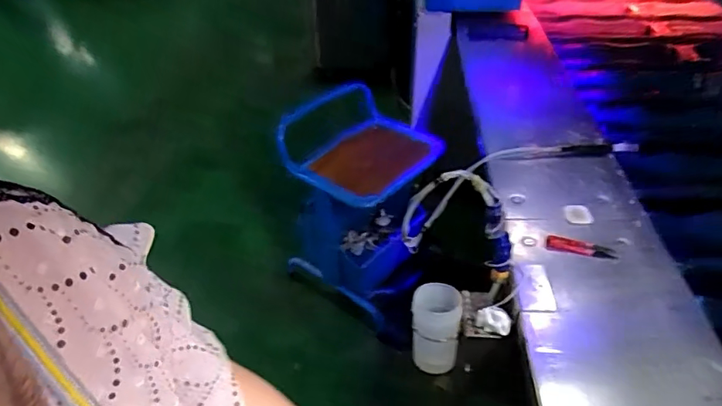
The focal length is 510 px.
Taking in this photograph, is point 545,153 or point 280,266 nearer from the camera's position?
point 545,153

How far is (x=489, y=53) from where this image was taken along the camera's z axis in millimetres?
1454

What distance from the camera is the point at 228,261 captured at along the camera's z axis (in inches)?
69.05

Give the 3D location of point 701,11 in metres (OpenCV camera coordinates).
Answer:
(1.087, -0.611, 1.613)

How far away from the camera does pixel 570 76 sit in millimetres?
1373

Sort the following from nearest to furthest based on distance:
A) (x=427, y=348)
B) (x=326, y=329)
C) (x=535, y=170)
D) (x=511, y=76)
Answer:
(x=427, y=348) < (x=535, y=170) < (x=511, y=76) < (x=326, y=329)

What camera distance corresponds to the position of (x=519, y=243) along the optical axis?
80.1cm

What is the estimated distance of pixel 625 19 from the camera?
63.13 inches

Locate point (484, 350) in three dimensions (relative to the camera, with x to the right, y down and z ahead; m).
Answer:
(0.179, 0.215, 0.734)

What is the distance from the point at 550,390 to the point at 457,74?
3.901 feet

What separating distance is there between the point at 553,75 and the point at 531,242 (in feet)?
2.50

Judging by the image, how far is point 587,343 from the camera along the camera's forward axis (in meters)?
0.65

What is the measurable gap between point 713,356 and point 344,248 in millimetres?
1066

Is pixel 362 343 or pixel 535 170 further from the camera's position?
pixel 362 343

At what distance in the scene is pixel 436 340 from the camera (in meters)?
0.76

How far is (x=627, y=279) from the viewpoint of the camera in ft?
2.38

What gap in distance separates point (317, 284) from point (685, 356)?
111.6 cm

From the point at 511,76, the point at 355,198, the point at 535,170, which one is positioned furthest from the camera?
the point at 511,76

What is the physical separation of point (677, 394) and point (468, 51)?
1.14 m

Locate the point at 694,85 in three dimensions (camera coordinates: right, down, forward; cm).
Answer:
(82.7, -29.2, 125.2)

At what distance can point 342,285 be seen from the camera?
153.6cm

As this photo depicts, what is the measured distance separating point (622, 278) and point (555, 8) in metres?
1.31

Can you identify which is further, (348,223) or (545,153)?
(348,223)
